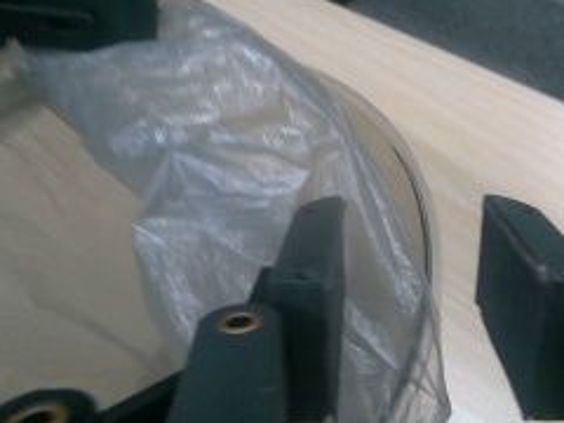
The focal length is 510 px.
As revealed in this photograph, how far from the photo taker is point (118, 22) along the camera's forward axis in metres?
0.18

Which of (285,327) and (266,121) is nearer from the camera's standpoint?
(285,327)

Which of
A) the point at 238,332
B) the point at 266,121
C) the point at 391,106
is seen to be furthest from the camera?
the point at 391,106

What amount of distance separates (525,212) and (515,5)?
1.57 metres

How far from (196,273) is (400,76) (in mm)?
316

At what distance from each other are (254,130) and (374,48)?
29.8 cm

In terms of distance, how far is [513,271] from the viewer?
0.265 feet

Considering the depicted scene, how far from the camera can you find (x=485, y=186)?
31.4cm

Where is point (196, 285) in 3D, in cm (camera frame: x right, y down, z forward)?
(-1.9, 1.7, 12.0)

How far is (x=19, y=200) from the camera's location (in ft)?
0.67

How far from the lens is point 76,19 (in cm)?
17.8

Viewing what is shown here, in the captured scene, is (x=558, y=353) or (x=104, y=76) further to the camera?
(x=104, y=76)

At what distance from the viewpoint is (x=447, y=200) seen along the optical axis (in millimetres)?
314

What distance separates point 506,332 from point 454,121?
0.963ft

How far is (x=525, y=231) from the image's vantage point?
3.27 inches

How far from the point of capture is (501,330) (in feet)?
0.29

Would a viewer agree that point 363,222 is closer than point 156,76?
Yes

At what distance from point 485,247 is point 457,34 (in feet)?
4.74

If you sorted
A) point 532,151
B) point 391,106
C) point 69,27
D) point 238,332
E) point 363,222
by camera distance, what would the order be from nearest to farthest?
point 238,332
point 363,222
point 69,27
point 532,151
point 391,106

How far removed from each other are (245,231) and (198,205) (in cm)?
1.6

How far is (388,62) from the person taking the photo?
40.2 cm

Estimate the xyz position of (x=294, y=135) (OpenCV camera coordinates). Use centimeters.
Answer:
(0.4, -2.2, 14.9)

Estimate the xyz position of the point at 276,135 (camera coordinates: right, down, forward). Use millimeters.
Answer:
(-1, -22, 151)
